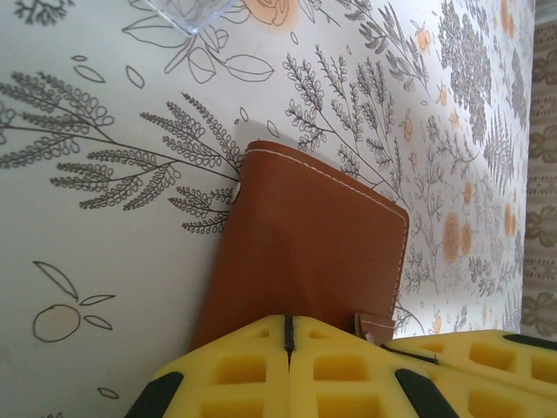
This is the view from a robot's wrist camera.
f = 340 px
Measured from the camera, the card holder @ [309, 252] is 10.2 centimetres away.
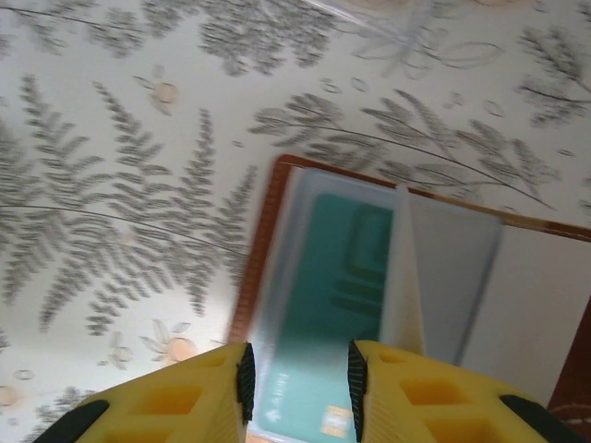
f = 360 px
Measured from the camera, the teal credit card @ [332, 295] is 12.4 centimetres away.
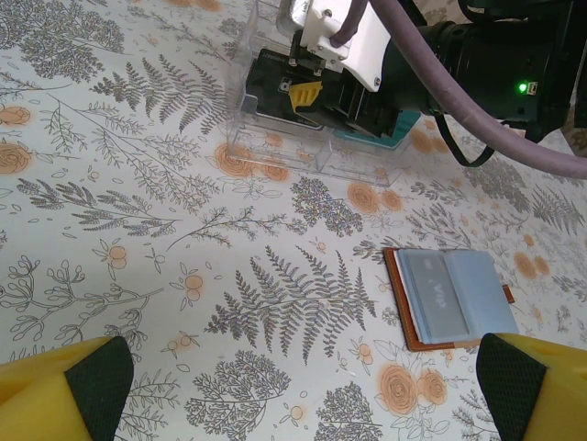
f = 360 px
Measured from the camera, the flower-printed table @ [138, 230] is 27.0 centimetres away.
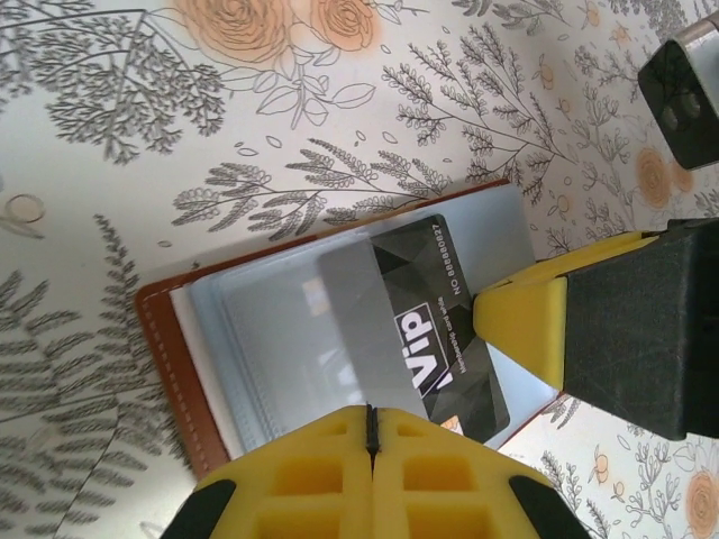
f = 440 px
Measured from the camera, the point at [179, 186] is 12.9 centimetres away.
